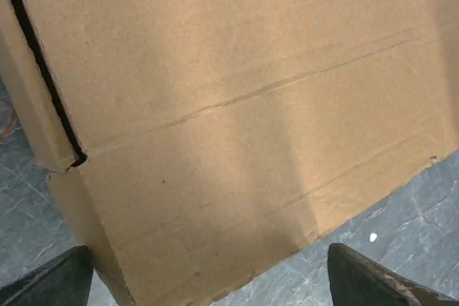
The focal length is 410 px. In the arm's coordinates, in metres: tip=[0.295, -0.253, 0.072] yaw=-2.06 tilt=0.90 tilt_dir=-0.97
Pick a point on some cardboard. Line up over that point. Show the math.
Cardboard: at (218, 104)
Going straight down, the gripper lands at: (203, 254)
Offset right in the picture: about -0.001 m
Offset up in the picture: about 0.051 m
Picture right, in the arm's axes = (cos(yaw), sin(yaw)) = (cos(-2.06), sin(-2.06)) = (-0.470, -0.883)
Picture up, in the arm's axes = (-sin(yaw), cos(yaw)) = (0.883, -0.470)
Move = offset right * picture right + offset up * picture up = -0.001 * (-0.470, -0.883) + 0.051 * (0.883, -0.470) = (0.046, -0.023) m
Goal = tip + move = (0.295, -0.253) + (0.046, -0.023) = (0.341, -0.276) m
Length of the move = sqrt(0.046^2 + (-0.023)^2) = 0.051 m
Lined up already (within 0.02 m)? 0.051 >= 0.02, so no
